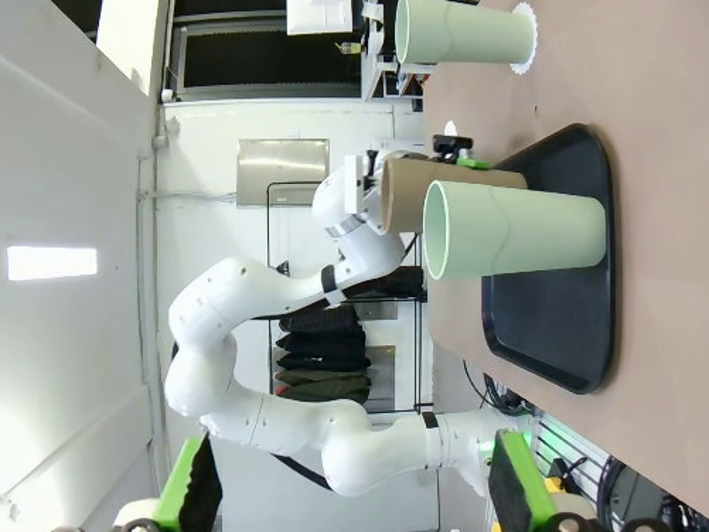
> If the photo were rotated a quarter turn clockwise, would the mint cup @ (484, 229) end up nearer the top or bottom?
bottom
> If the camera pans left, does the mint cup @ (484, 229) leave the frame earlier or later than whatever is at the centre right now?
earlier
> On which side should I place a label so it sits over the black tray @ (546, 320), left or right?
right
